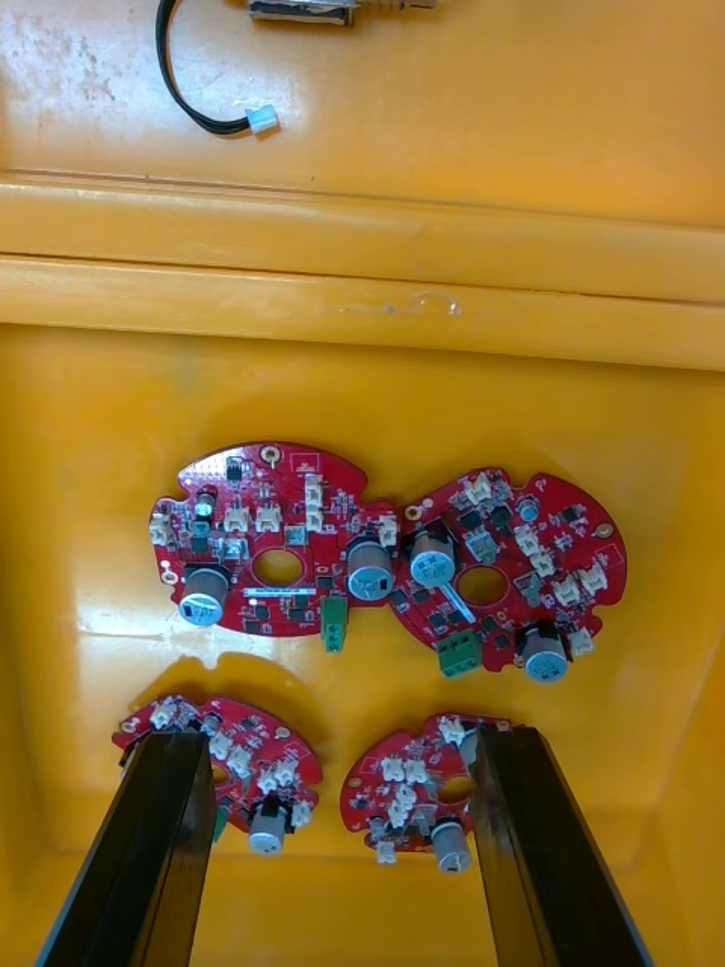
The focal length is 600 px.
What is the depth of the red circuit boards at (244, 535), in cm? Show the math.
Real size ≈ 9.0 cm
Opposite edges: (149, 526), (395, 551)
Size in the image = √((395 - 149)² + (551 - 526)²) = 247 px
Depth = focal length × real size / size in the image = 600 × 9.0 / 247 = 21.9 cm
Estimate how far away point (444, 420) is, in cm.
21.1
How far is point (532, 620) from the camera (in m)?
0.236
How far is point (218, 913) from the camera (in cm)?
27.7
